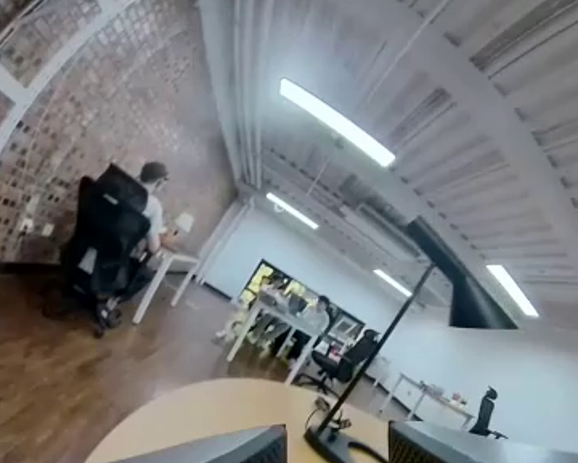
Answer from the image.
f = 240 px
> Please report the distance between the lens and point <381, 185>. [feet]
10.9
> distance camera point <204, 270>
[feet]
18.7
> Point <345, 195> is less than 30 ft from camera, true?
Yep.
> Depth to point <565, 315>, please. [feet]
7.5
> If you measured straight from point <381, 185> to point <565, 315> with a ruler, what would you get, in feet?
13.1
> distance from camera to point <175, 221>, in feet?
11.5
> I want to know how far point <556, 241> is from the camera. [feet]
6.3
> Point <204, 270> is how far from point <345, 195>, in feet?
11.8
